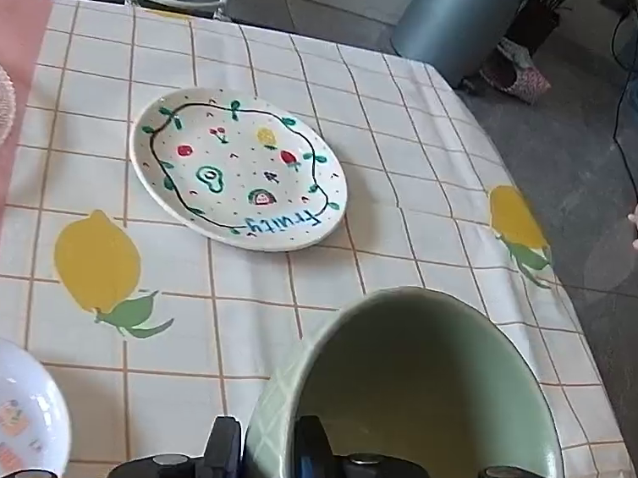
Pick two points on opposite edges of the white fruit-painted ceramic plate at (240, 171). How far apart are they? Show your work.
Actual size ≈ 15.3 cm
Edge pixels: (130, 137), (347, 204)
Size in pixels = √((347 - 130)² + (204 - 137)²) = 227 px
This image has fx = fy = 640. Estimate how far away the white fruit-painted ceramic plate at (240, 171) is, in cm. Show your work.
Distance from the camera = focal length · actual size / size in pixels = 640 · 15.3 / 227 = 43.1 cm
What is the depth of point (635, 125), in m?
1.92
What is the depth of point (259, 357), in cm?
34.7
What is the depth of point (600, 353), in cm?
111.9
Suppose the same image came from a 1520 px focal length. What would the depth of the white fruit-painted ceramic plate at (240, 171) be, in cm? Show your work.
Distance from the camera = focal length · actual size / size in pixels = 1520 · 15.3 / 227 = 102.4 cm
